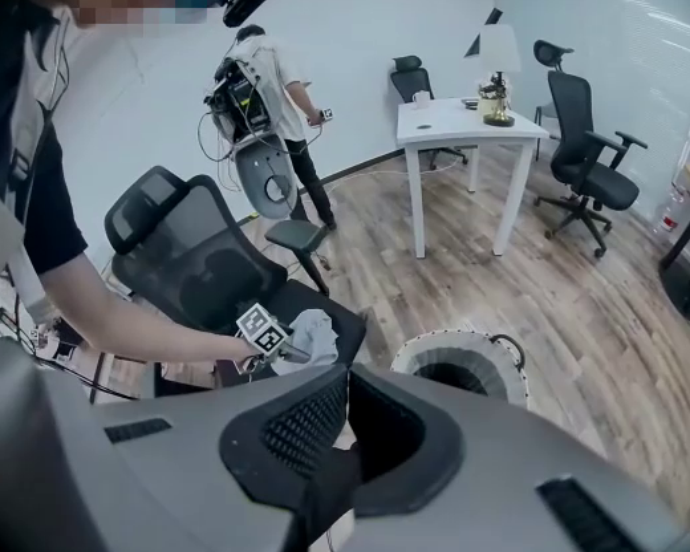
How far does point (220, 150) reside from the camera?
69.65 inches

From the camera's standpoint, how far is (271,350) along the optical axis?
43.3 cm

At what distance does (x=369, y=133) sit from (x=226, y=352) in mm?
2514

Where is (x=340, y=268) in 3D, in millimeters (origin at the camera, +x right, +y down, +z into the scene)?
(-33, -52, 1414)

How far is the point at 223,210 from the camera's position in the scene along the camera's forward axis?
672 mm

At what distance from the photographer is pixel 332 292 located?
1.311 m

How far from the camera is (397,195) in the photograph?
1.755m

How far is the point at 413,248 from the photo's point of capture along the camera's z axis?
4.300ft

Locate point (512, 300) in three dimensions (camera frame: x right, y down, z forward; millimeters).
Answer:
(897, 139, 879)

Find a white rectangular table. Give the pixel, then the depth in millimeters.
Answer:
(467, 130), 565 millimeters

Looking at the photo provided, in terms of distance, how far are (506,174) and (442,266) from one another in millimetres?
1392

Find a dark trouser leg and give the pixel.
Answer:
(339, 473)

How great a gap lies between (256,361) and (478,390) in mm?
790

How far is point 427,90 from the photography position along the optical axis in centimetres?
159.9

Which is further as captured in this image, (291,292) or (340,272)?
(340,272)

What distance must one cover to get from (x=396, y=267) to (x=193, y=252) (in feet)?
3.575

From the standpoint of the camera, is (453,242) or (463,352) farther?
(453,242)

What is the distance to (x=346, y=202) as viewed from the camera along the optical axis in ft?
6.385

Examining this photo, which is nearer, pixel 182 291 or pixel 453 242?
pixel 182 291
